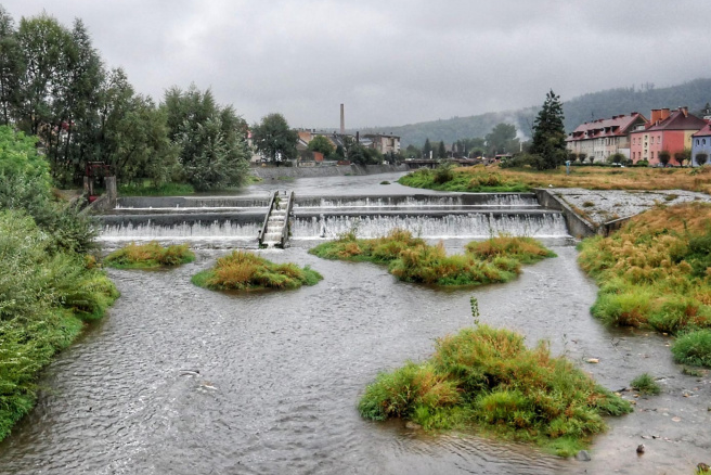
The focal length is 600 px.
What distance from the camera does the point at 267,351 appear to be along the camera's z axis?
444 inches

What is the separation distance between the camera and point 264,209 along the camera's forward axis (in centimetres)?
3016

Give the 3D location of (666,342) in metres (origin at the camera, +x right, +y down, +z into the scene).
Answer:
(5.81, 1.97, 11.99)

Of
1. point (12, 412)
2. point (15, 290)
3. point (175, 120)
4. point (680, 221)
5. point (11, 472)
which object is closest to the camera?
point (11, 472)

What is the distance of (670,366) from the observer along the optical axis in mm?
10640

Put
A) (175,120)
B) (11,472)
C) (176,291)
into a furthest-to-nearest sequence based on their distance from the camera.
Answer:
(175,120) > (176,291) > (11,472)

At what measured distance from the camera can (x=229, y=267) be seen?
17.1 meters

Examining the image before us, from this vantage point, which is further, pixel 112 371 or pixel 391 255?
pixel 391 255

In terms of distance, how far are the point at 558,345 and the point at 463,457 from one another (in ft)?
16.8

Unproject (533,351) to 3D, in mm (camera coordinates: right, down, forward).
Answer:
(2720, 1762, 9588)

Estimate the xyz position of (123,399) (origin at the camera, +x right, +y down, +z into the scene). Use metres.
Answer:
(-3.51, 2.44, 8.73)

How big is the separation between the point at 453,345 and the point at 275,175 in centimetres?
6738

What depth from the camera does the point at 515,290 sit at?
17.0 metres

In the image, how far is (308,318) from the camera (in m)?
13.8

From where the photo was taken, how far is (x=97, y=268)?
17.0 m

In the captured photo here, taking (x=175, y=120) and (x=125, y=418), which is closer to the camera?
(x=125, y=418)

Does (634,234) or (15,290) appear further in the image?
(634,234)

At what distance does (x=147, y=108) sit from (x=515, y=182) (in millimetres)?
26442

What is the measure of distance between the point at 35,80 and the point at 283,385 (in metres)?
36.1

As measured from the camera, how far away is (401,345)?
1178cm

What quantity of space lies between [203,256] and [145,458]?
15022 mm

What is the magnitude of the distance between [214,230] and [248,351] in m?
16.0

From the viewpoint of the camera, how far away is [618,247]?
65.1 ft
